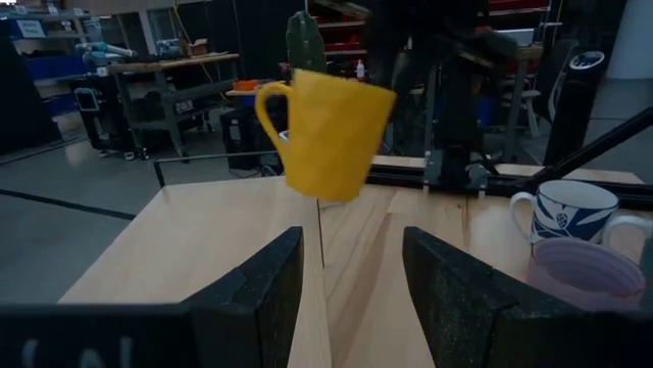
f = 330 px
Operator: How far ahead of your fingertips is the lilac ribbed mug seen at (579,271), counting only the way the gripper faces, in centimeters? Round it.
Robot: 18cm.
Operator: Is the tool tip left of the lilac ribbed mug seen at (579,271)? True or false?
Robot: True.
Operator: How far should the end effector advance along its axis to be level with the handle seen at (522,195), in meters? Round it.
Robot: 0.32m.
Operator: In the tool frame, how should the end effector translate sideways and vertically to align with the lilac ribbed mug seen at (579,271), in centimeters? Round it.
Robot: Right: 24cm and down: 14cm.
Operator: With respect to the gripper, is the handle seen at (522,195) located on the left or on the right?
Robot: Right.
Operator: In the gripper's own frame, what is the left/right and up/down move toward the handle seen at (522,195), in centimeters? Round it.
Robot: Right: 26cm and down: 11cm.
